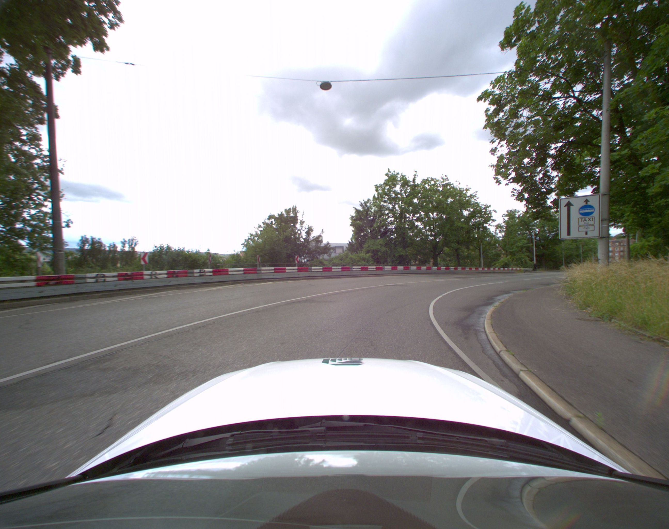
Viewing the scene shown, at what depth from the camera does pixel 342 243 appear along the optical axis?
65.3 meters

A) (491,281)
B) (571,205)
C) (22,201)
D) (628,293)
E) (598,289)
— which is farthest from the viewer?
(491,281)

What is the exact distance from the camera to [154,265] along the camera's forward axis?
14.6 metres

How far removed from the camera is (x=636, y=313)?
4898 millimetres

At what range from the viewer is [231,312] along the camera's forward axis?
24.1 feet

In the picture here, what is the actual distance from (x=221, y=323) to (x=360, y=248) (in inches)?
989

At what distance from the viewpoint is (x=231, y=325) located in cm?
595

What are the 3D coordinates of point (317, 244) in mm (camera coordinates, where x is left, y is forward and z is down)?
(2059, 23791, -1753)

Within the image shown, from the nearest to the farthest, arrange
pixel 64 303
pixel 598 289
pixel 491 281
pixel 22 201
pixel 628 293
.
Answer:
pixel 628 293 < pixel 598 289 < pixel 64 303 < pixel 22 201 < pixel 491 281

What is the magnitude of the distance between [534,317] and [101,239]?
2677cm

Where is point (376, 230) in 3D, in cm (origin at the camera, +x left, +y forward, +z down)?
(-435, 2905, -368)

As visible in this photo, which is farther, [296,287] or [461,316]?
[296,287]

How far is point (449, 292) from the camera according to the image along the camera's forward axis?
12741mm

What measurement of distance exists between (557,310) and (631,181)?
1311cm

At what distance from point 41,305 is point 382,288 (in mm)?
13401

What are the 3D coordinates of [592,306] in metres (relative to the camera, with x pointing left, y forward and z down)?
(-6.93, 6.85, 1.18)

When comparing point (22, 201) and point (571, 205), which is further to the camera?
point (22, 201)

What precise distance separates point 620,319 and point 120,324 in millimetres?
11383

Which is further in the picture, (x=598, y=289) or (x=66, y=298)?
(x=66, y=298)

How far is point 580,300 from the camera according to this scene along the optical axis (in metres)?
7.71

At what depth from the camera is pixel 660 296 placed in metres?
4.46

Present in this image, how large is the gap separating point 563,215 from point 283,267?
17.2 m

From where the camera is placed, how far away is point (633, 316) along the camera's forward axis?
503 cm
